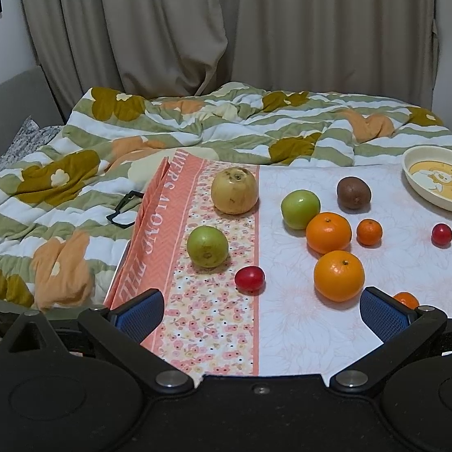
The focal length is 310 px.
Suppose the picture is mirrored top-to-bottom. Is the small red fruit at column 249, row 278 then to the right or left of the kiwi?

left

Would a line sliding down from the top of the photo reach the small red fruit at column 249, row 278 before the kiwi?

no

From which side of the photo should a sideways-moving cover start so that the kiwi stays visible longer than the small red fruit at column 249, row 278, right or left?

left

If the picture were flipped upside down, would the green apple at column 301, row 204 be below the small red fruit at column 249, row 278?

yes

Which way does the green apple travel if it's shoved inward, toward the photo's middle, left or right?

left

